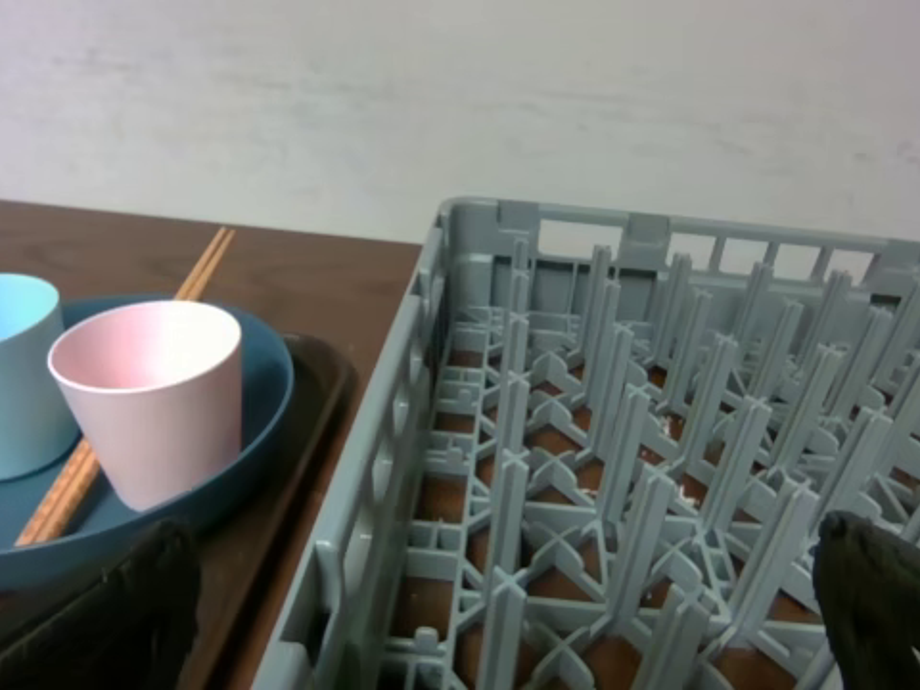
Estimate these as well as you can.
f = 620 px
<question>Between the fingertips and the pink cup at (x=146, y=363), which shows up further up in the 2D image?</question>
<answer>the pink cup at (x=146, y=363)</answer>
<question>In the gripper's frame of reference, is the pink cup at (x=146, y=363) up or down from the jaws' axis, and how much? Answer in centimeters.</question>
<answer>down 6.4cm</answer>
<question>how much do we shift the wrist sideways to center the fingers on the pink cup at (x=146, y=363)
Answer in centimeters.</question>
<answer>left 17.1cm</answer>
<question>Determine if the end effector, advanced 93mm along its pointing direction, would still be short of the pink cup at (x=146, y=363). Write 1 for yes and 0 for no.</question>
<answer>1</answer>
